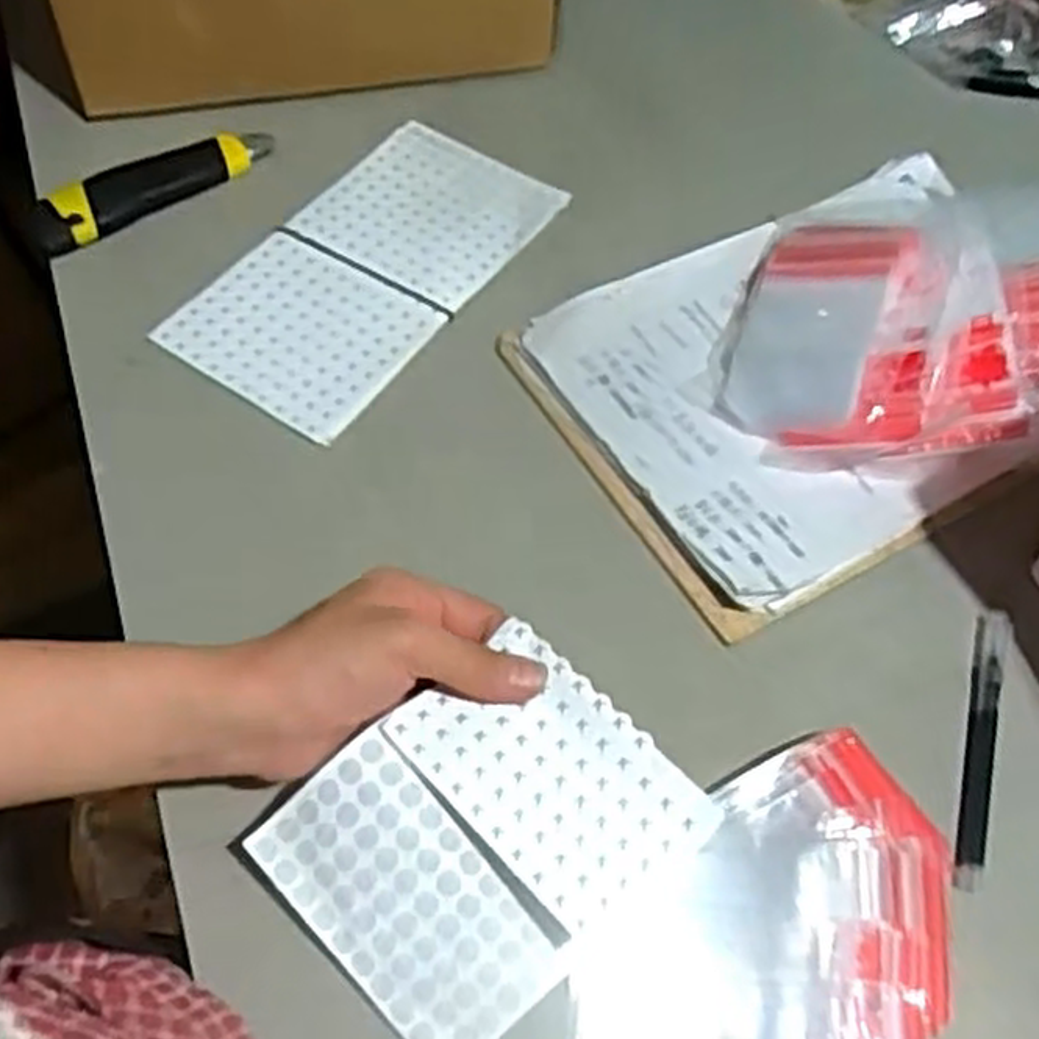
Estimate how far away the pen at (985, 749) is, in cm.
51.5
